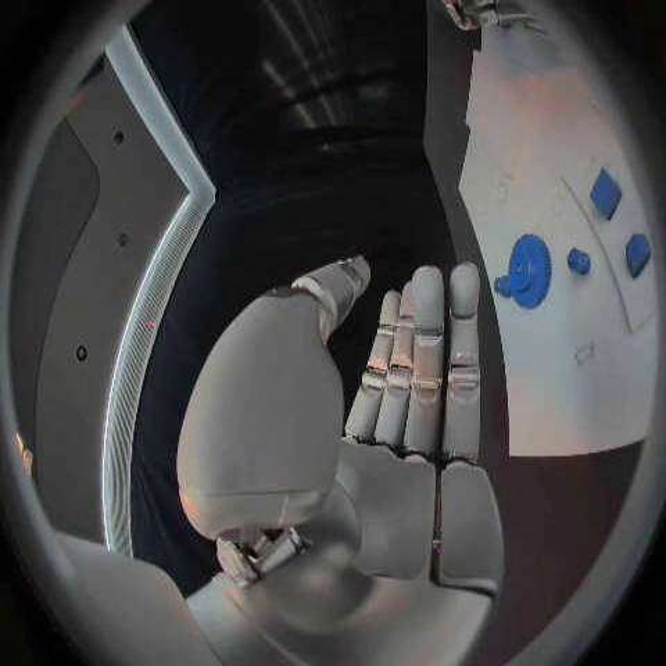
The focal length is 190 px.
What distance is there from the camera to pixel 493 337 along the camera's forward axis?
21.9 cm

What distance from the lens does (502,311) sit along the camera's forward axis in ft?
0.613

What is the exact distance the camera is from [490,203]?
194 mm

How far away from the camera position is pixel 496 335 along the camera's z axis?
211 millimetres

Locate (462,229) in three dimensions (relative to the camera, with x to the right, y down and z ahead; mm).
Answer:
(269, -175, 322)

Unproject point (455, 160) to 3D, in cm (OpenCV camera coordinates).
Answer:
(26.7, -30.8, 29.9)

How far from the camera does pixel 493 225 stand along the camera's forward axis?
19.7cm

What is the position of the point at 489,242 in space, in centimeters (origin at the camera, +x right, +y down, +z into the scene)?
(23.3, -11.0, 21.6)

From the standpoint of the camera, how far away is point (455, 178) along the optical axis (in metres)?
0.319

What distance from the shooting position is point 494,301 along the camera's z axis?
209mm

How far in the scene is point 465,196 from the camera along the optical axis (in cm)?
27.8

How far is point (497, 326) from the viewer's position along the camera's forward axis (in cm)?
20.6
